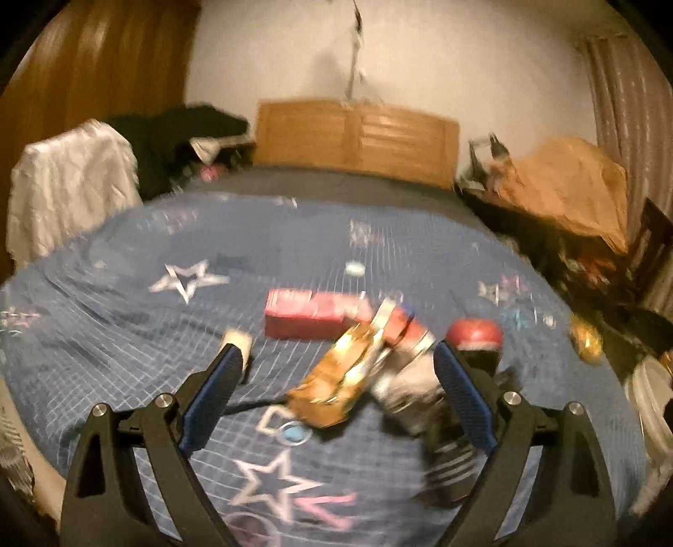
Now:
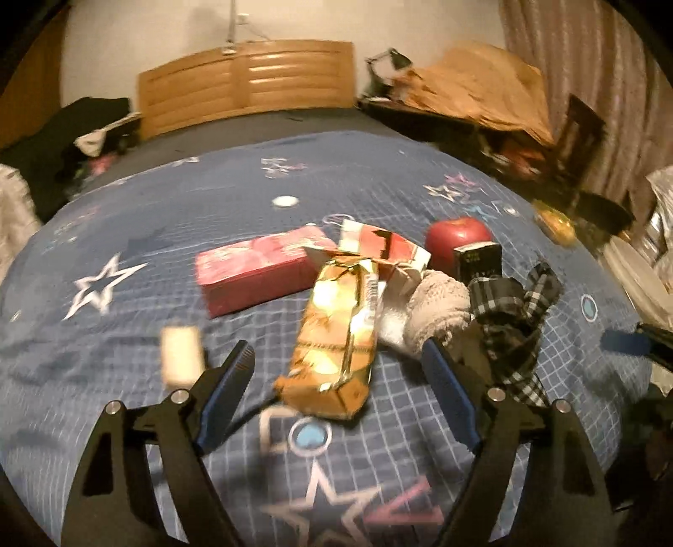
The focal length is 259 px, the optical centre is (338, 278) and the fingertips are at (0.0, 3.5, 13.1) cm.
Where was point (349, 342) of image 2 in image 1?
[343, 380]
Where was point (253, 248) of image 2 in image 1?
[312, 298]
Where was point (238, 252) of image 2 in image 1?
[300, 297]
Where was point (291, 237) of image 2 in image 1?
[343, 299]
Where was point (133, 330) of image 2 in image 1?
[205, 322]
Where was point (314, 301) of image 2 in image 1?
[335, 348]
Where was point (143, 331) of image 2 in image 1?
[213, 326]
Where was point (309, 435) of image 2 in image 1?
[293, 432]
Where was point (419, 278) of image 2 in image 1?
[413, 358]
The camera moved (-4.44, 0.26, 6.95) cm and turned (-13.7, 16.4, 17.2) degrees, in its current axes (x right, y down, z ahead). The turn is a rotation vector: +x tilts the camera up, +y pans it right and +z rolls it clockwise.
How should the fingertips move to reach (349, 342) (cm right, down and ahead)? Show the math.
Match in image 1: (343, 380)
Lens distortion: small
Corrected for the turn = (343, 380) rotated by (13.7, -16.4, -17.2) degrees = (290, 320)
Parallax in x = 290 − 349 = -59 px
Pixels from centre = 290 − 338 = -48 px
Depth = (focal length × move right − pixels from centre × move ahead) ÷ parallax = (259 × (-4.44) − (-48) × 6.95) ÷ (-59) = (-1149.96 − (-333.6)) ÷ (-59) = -816.36 ÷ (-59) = 13.8 cm
Right of the camera = (x − centre x) × depth ÷ focal length = (349 − 338) × 13.8 ÷ 259 = 0.6 cm
Down from the camera = (y − centre y) × depth ÷ focal length = (342 − 278) × 13.8 ÷ 259 = 3.4 cm
From the fingertips = (right, down, depth) − fingertips = (0.6, 3.4, 13.8) − (0.0, 3.5, 13.1) = (0.6, -0.1, 0.7) cm
Between the fingers? maybe
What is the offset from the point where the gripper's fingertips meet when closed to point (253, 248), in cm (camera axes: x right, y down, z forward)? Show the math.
Match in image 1: (312, 298)
Lens distortion: too large to triangulate
Estimated depth ≈ 23.6 cm
Right of the camera ≈ -8.2 cm
Down from the camera ≈ -2.8 cm
From the fingertips = (right, down, depth) − fingertips = (-8.2, -2.8, 23.6) − (0.0, 3.5, 13.1) = (-8.2, -6.3, 10.5) cm
Between the fingers? no
